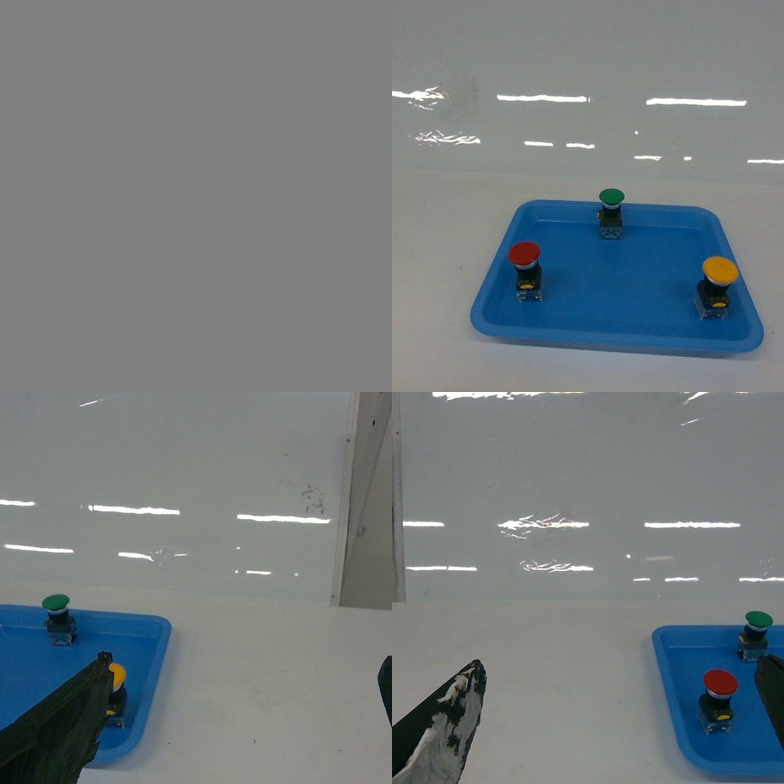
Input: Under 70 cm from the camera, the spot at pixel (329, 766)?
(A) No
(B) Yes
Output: B
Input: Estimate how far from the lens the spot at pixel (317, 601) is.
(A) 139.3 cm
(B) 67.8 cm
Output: B
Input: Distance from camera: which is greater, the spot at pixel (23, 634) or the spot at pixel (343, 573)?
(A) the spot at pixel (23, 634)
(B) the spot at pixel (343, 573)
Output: B
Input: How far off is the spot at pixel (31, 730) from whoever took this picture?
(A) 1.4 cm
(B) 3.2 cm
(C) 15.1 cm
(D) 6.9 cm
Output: D
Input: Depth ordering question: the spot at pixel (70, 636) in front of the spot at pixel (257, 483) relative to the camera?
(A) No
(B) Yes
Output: B
